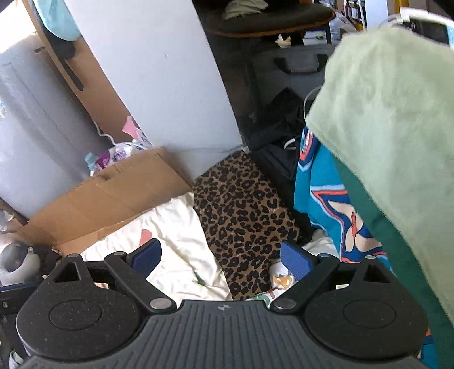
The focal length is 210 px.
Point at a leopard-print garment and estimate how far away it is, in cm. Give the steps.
Pixel: (246, 223)
Endpoints: (207, 242), (283, 206)
Size in pixels = √((283 − 207)² + (242 − 206)²) = 84 px
Physical size ≈ 19.4 cm
Depth = focal length × physical size ÷ size in pixels = 210 × 19.4 ÷ 84 = 48.5 cm
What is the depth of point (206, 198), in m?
0.53
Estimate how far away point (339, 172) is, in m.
0.24
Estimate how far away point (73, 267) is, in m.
0.07
